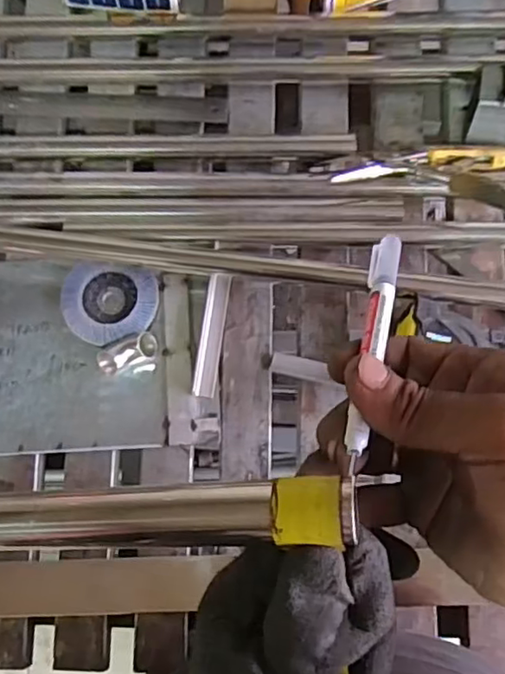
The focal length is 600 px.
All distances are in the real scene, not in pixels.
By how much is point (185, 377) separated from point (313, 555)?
39.4 cm

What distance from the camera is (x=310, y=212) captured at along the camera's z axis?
0.64 m

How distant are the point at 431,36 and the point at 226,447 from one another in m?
0.49

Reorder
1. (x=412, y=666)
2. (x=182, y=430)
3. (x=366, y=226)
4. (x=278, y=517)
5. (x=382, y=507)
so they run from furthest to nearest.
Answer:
(x=366, y=226) > (x=182, y=430) > (x=412, y=666) > (x=382, y=507) > (x=278, y=517)

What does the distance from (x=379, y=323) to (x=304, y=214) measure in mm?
365

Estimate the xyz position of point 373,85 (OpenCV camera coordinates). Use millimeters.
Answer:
(123, -253, 705)

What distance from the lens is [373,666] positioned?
23.4 cm

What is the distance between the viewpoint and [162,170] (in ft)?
2.18

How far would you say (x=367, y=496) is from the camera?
0.29 metres

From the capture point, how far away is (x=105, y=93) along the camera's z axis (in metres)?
0.70

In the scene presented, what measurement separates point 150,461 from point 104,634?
169 millimetres

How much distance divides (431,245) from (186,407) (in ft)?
0.96

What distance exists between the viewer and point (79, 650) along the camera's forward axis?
1.663 ft

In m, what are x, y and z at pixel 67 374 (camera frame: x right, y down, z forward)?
(-0.186, 0.039, 0.594)

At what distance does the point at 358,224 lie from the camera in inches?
24.93

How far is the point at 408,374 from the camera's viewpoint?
293 millimetres

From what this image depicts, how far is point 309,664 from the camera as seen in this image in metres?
0.19

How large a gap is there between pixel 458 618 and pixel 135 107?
1.997ft

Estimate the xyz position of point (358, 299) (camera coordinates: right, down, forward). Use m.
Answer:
(0.103, -0.031, 0.624)

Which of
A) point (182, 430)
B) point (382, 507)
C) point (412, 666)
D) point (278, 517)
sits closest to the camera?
point (278, 517)

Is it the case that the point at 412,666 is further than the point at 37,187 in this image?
No

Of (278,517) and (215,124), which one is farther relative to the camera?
(215,124)
